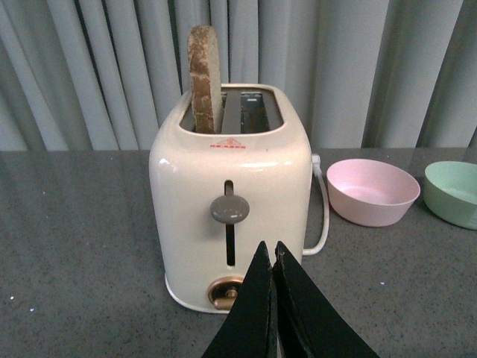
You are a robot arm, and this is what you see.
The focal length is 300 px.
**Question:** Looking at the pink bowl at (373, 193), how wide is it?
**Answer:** approx. 11.1cm

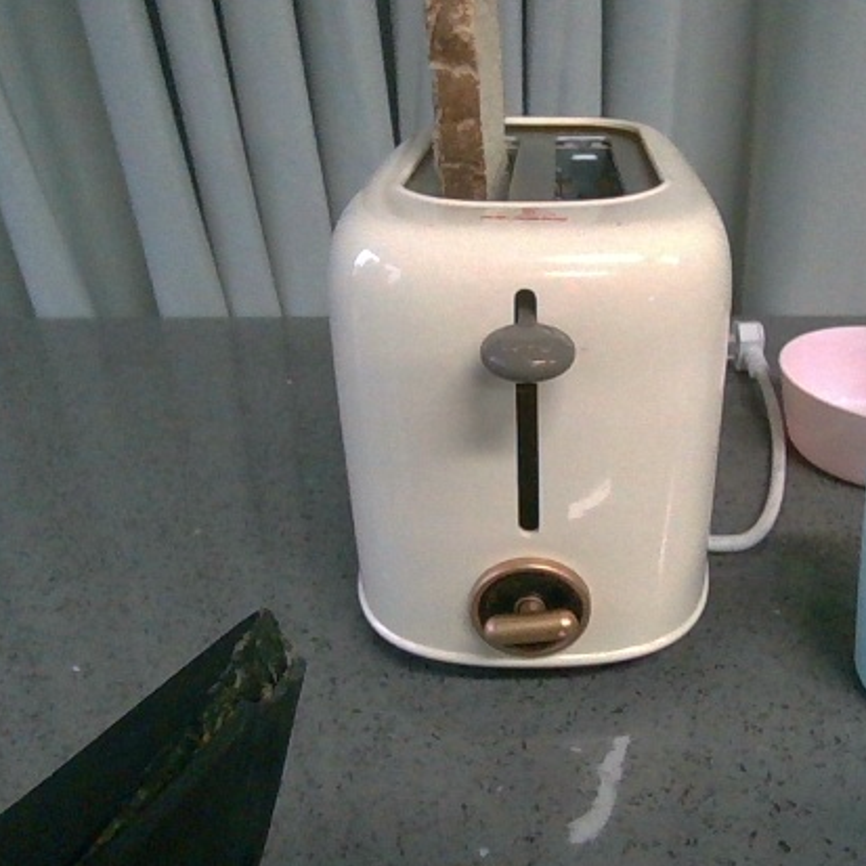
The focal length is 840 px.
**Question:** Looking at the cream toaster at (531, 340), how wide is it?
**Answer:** approx. 11.8cm

